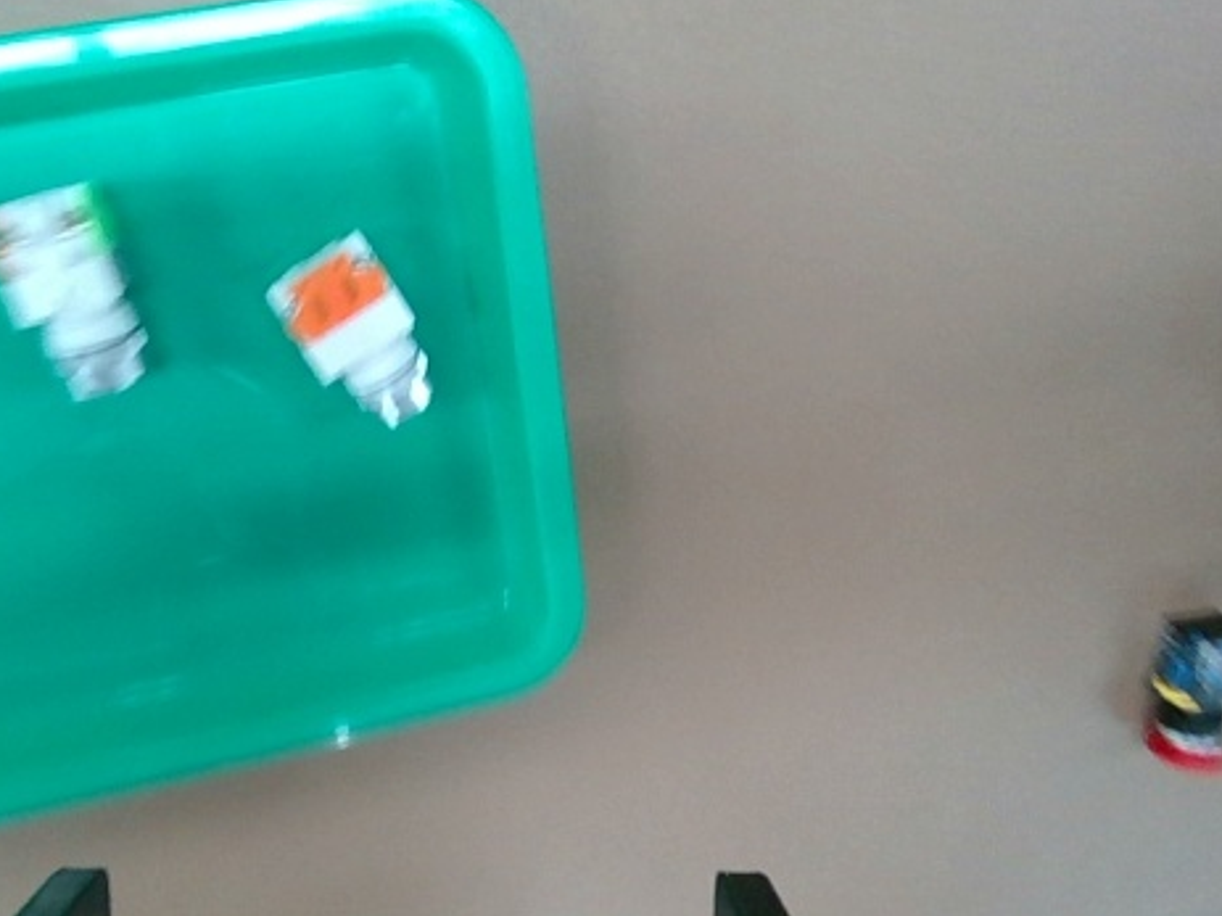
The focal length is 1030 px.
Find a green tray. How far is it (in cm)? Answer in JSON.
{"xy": [500, 260], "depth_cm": 35.4}
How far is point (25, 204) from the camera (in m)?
0.312
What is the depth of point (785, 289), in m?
0.406
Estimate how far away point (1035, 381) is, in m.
0.449
